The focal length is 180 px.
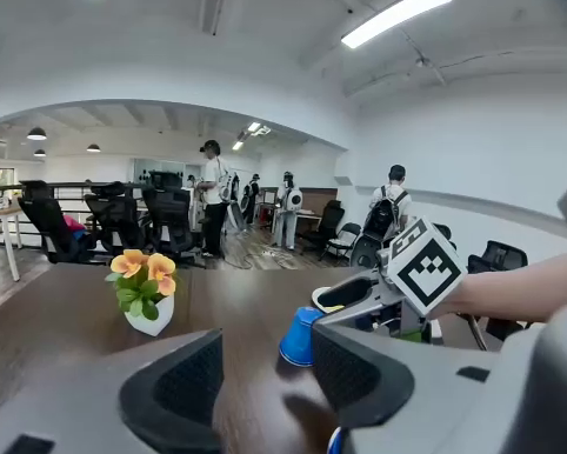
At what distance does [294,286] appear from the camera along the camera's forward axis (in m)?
0.506

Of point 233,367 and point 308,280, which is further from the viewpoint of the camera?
point 308,280

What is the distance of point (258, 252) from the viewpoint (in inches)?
118.61

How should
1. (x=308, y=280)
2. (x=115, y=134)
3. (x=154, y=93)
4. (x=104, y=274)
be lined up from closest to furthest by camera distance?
(x=104, y=274) → (x=308, y=280) → (x=154, y=93) → (x=115, y=134)

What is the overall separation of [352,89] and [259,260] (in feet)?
10.917

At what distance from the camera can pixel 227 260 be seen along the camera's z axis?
241.7 centimetres

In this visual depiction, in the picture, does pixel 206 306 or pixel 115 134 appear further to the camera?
pixel 115 134

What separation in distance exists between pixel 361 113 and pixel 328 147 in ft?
3.177

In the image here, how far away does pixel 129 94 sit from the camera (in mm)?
1488

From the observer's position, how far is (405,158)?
2253 mm

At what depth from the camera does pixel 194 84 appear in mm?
1828

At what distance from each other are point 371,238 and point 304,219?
2.348m

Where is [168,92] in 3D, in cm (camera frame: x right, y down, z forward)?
(-141.7, -177.9, 171.2)

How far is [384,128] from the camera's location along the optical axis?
252.5 centimetres

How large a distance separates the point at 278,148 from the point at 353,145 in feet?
8.482

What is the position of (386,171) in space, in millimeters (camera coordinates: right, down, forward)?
(1589, -866, 2533)

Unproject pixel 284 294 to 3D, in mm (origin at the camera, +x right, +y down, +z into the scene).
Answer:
(4, 178, 447)

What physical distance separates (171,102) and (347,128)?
2.840 meters

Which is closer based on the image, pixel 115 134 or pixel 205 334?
pixel 205 334

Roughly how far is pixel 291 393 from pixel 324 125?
327.3cm

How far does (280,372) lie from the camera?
215 millimetres

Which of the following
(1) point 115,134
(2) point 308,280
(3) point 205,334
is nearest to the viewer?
(3) point 205,334

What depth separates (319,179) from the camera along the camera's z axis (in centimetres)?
391.1
